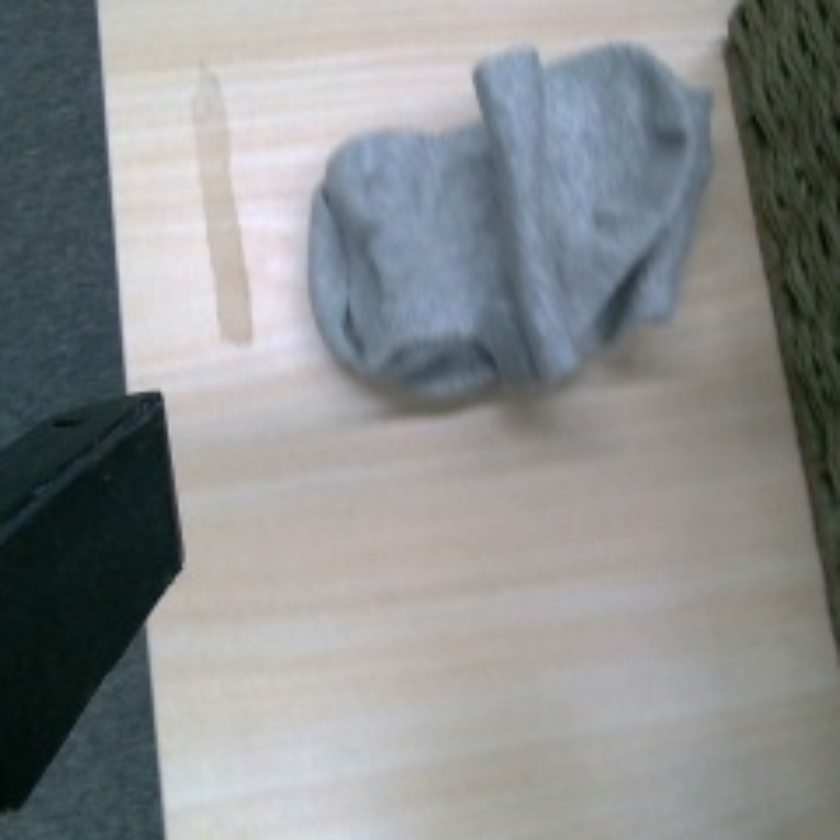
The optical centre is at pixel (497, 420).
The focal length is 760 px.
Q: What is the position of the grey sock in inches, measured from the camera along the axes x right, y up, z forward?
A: 0.1, 1.9, 7.7
